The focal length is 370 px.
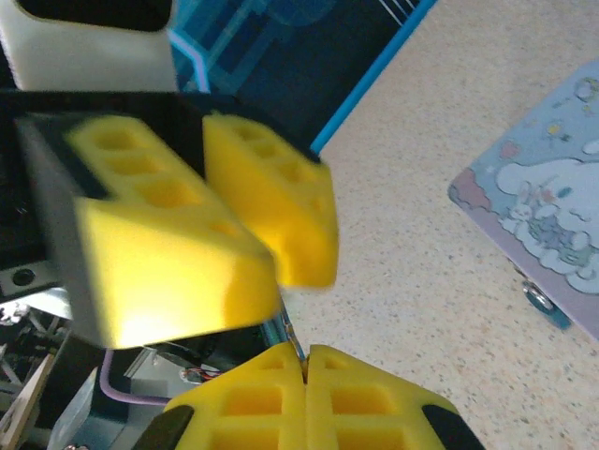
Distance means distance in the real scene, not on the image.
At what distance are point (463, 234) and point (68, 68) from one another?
0.322 meters

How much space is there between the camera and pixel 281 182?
98 millimetres

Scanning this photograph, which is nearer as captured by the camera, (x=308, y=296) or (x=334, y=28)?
(x=308, y=296)

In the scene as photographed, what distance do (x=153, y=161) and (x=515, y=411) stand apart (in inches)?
10.53

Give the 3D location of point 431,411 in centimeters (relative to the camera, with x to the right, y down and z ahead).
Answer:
(2.2, 3.1, 6.1)

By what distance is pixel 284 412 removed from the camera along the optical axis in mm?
62

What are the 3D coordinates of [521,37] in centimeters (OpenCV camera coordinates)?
(25.3, -21.9, 41.5)

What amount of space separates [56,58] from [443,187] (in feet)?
1.178

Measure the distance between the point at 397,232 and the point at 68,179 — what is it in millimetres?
370

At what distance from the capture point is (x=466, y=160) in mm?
383

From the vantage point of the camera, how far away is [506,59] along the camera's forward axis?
1.362 ft

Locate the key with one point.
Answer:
(292, 340)

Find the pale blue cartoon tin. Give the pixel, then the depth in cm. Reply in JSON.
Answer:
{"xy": [551, 225], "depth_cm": 20.4}

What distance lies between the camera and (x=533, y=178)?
0.745ft

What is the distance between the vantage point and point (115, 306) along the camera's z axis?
72mm

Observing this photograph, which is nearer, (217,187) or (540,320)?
(217,187)

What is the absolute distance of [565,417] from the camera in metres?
0.216

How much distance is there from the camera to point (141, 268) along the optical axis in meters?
0.069

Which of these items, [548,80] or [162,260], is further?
[548,80]

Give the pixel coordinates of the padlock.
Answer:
(540, 299)
